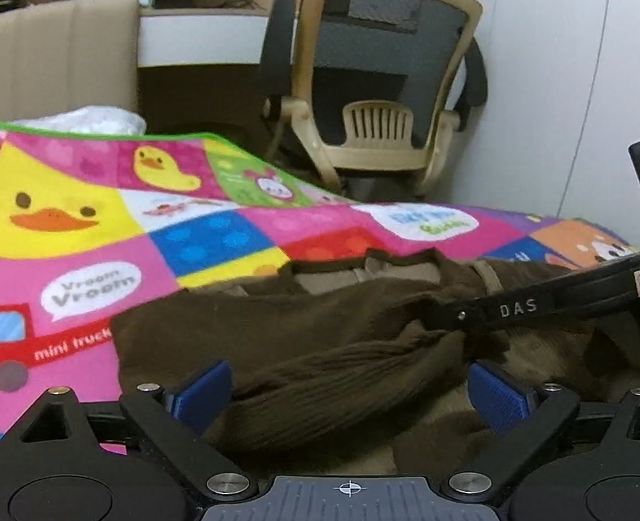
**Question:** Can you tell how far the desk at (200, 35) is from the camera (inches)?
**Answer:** Close to 41.0 in.

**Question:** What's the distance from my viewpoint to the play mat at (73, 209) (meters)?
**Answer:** Somewhere near 0.426 m.

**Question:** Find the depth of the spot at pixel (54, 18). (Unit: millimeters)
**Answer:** 798 mm or so.

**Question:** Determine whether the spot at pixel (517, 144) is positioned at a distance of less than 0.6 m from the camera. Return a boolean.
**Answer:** false

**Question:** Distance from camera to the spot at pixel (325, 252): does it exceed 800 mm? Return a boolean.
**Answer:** false

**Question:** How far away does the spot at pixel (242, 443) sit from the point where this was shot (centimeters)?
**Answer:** It's about 14.7 cm away.

